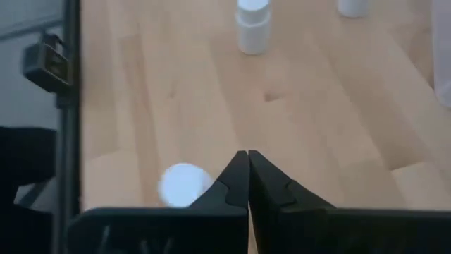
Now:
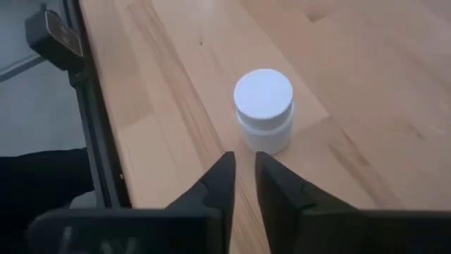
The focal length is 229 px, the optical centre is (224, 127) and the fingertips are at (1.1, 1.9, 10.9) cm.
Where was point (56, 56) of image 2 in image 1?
[45, 83]
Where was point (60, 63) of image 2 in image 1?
[48, 88]
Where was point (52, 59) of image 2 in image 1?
[41, 85]
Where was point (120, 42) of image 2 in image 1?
[106, 75]
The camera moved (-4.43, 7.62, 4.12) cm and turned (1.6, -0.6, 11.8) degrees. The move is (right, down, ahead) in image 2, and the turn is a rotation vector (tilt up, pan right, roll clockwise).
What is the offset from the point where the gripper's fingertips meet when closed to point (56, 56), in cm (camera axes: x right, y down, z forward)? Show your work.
Same point in image 1: (45, 83)
Lens distortion: small
Corrected for the turn = (45, 83) rotated by (-1.6, 0.6, -11.8) degrees = (45, 127)
Disparity in y = 127 − 56 = 71 px
Pixels from centre = 127 − 127 = 0 px
Depth = (focal length × move down − pixels from centre × move ahead) ÷ disparity = (229 × 7.62 − 0 × 4.12) ÷ 71 = (1744.98 − 0) ÷ 71 = 1744.98 ÷ 71 = 24.6 cm
Right of the camera ≈ -18.3 cm
Down from the camera ≈ -7.7 cm
From the fingertips = (right, down, depth) − fingertips = (-18.3, -7.7, 24.6) − (1.1, 1.9, 10.9) = (-19.4, -9.6, 13.7) cm
Would closing now pinch that exact spot? no
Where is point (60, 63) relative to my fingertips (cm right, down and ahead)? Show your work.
Same point in image 1: (48, 88)
Lens distortion: small
Corrected for the turn = (48, 88) rotated by (-1.6, 0.6, -11.8) degrees = (49, 131)
Disparity in y = 131 − 63 = 68 px
Pixels from centre = 131 − 127 = 4 px
Depth = (focal length × move down − pixels from centre × move ahead) ÷ disparity = (229 × 7.62 − 4 × 4.12) ÷ 68 = (1744.98 − 16.48) ÷ 68 = 1728.5 ÷ 68 = 25.4 cm
Right of the camera ≈ -18.5 cm
Down from the camera ≈ -7.2 cm
From the fingertips = (right, down, depth) − fingertips = (-18.5, -7.2, 25.4) − (1.1, 1.9, 10.9) = (-19.6, -9.1, 14.5) cm
Would closing now pinch that exact spot? no
